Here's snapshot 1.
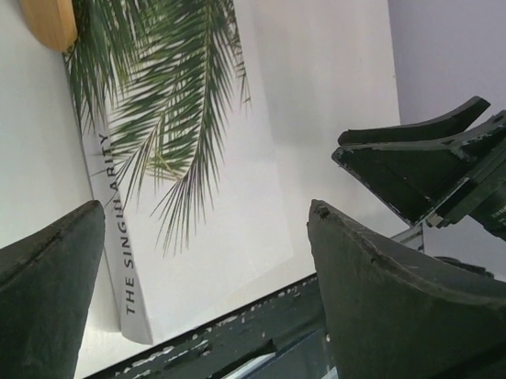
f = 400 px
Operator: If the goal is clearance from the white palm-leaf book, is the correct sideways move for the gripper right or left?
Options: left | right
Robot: right
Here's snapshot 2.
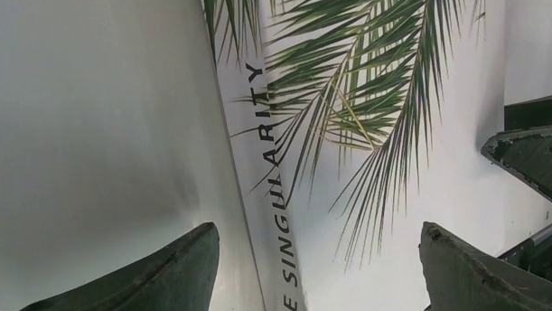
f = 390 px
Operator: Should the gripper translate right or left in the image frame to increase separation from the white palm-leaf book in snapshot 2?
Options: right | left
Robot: left
